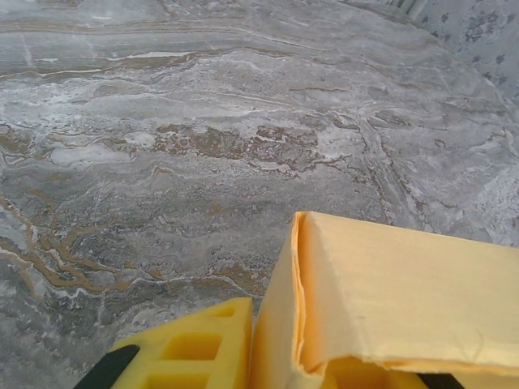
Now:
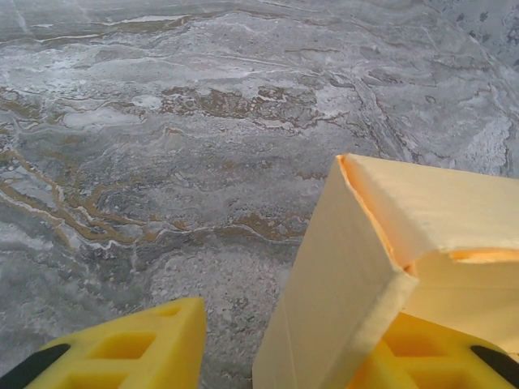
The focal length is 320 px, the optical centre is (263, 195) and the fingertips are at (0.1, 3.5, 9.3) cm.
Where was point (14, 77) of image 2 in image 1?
[9, 110]
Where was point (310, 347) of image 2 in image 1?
out of view
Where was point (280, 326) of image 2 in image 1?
out of view
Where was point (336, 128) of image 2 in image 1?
[336, 172]
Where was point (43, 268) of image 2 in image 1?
[1, 317]
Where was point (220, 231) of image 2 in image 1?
[198, 282]
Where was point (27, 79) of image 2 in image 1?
[22, 112]
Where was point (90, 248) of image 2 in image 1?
[55, 296]
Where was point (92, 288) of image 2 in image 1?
[50, 342]
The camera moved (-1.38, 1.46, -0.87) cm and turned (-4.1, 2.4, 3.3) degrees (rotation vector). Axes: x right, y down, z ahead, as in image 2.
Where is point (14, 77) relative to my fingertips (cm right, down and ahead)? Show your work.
In image 1: (9, 110)
Lens distortion: small
Corrected for the turn = (9, 110) rotated by (4.1, -2.4, -3.3) degrees = (-25, 98)
Parallax in x = -25 − 14 = -39 px
Pixels from centre = -25 − 263 = -288 px
Depth = (focal length × move right − pixels from centre × move ahead) ÷ parallax = (320 × (-1.38) − (-288) × (-0.87)) ÷ (-39) = (-441.6 − 250.56) ÷ (-39) = -692.16 ÷ (-39) = 17.7 cm
Right of the camera ≈ -14.0 cm
Down from the camera ≈ -6.7 cm
From the fingertips = (right, down, depth) − fingertips = (-14.0, -6.7, 17.7) − (0.1, 3.5, 9.3) = (-14.1, -10.2, 8.4) cm
Between the fingers? no
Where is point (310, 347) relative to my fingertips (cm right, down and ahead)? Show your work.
In image 1: out of view, so can't triangulate
Estimated depth ≈ 7.8 cm
Right of the camera = (x − centre x) × depth ÷ focal length = (310 − 263) × 7.8 ÷ 320 = 1.1 cm
Down from the camera = (y − centre y) × depth ÷ focal length = (347 − 195) × 7.8 ÷ 320 = 3.7 cm
From the fingertips = (right, down, depth) − fingertips = (1.1, 3.7, 7.8) − (0.1, 3.5, 9.3) = (1.0, 0.2, -1.5) cm
Between the fingers? yes
